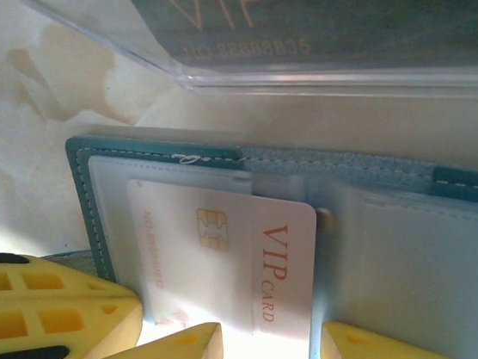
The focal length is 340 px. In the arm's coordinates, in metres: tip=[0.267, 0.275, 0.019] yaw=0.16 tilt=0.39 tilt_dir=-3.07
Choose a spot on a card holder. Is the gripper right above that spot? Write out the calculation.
Card holder: at (431, 258)
Going straight down, the gripper lands at: (274, 333)
Gap right in the image ≈ 0.036 m
Gap up in the image ≈ 0.032 m
Image right, in the arm's axes = (cos(yaw), sin(yaw)) = (cos(0.16), sin(0.16)) = (0.987, 0.159)
Image up, in the arm's axes = (-sin(yaw), cos(yaw)) = (-0.159, 0.987)
Move = gap right * image right + gap up * image up = 0.036 * (0.987, 0.159) + 0.032 * (-0.159, 0.987) = (0.030, 0.037) m
New position = tip + move = (0.267, 0.275) + (0.030, 0.037) = (0.297, 0.312) m
Distance to move = sqrt(0.030^2 + 0.037^2) = 0.048 m
Lined up (within 0.02 m)? 0.048 >= 0.02, so no
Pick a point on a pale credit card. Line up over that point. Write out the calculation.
Pale credit card: at (227, 257)
Going straight down, the gripper lands at: (274, 333)
Gap right in the image ≈ -0.013 m
Gap up in the image ≈ 0.022 m
Image right, in the arm's axes = (cos(yaw), sin(yaw)) = (cos(0.16), sin(0.16)) = (0.987, 0.159)
Image up, in the arm's axes = (-sin(yaw), cos(yaw)) = (-0.159, 0.987)
Move = gap right * image right + gap up * image up = -0.013 * (0.987, 0.159) + 0.022 * (-0.159, 0.987) = (-0.016, 0.020) m
New position = tip + move = (0.267, 0.275) + (-0.016, 0.020) = (0.251, 0.295) m
Distance to move = sqrt((-0.016)^2 + 0.020^2) = 0.026 m
Lined up already (within 0.02 m)? 0.026 >= 0.02, so no
